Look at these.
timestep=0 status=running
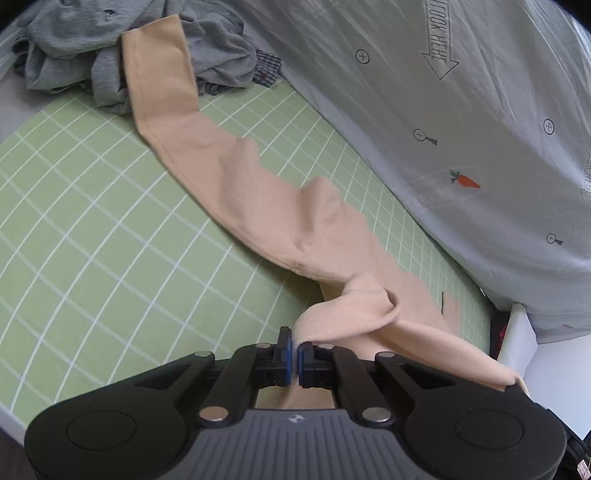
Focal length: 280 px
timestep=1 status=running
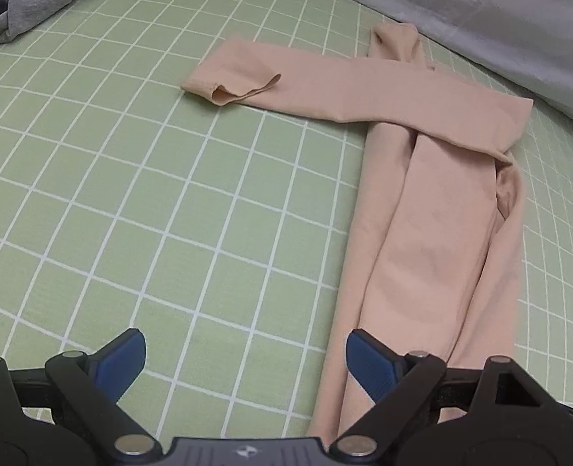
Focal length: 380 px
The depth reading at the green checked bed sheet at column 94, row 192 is 9.9 inches.
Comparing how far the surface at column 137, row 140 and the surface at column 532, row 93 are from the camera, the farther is the surface at column 532, row 93.
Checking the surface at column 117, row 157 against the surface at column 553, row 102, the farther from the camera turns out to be the surface at column 553, row 102.
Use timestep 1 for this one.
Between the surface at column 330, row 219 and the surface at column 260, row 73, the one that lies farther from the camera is the surface at column 260, row 73.
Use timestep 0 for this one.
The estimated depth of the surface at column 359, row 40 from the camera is 13.8 inches.
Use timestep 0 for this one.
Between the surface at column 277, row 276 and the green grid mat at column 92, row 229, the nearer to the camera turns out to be the green grid mat at column 92, row 229.
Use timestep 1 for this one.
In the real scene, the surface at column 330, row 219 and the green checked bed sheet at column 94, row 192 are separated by 7.1 inches, point to point.
